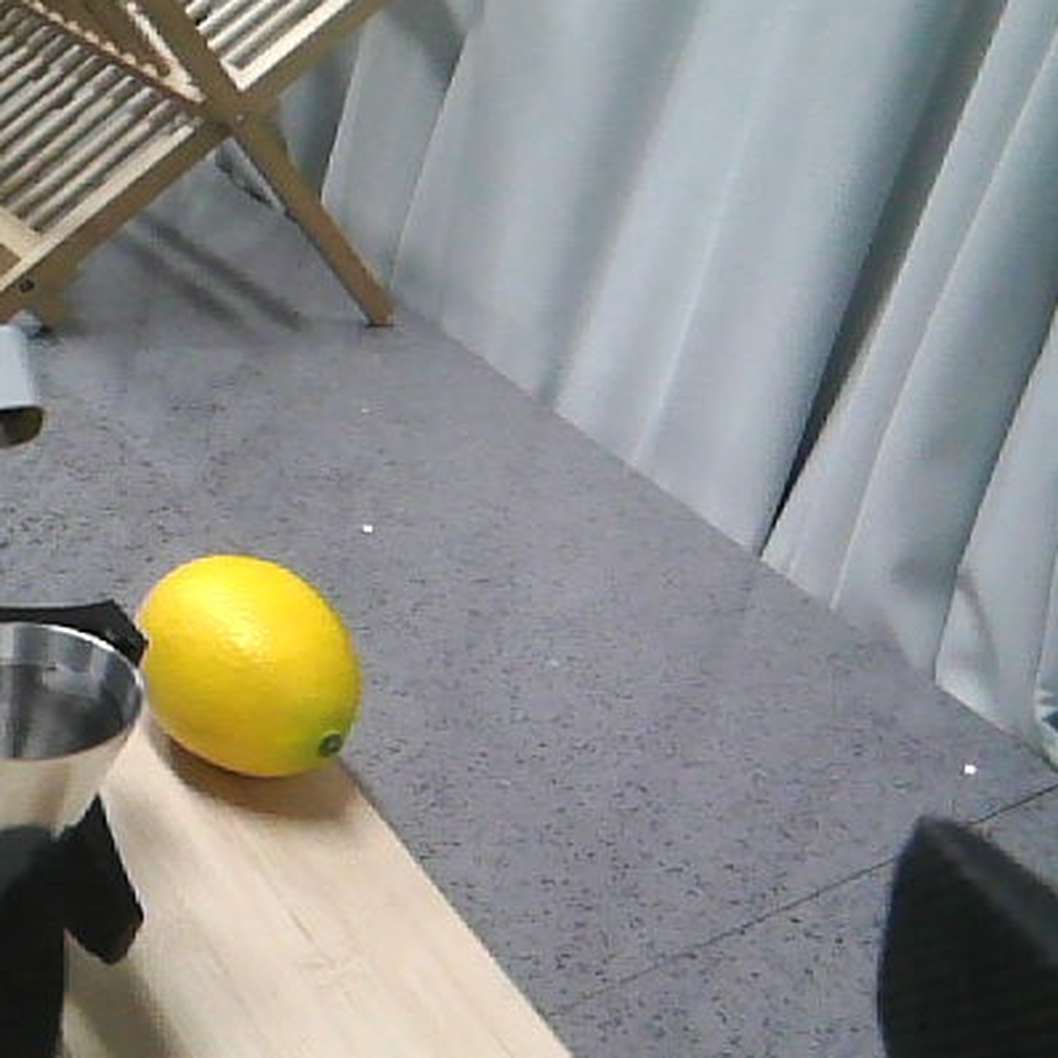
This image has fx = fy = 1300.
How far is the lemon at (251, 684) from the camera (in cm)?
42.3
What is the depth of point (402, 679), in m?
0.539
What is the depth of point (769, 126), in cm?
68.8
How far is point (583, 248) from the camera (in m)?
0.828
